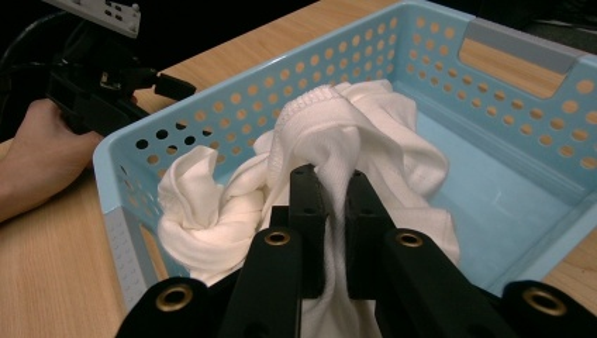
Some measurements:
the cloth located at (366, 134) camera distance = 12.6 cm
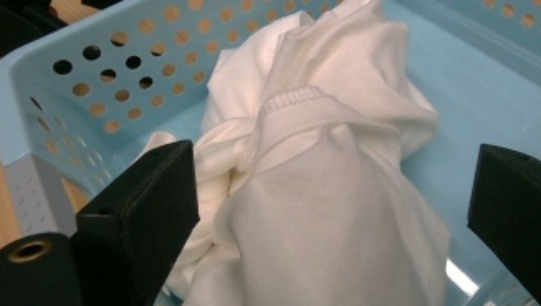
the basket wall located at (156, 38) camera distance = 19.9 cm
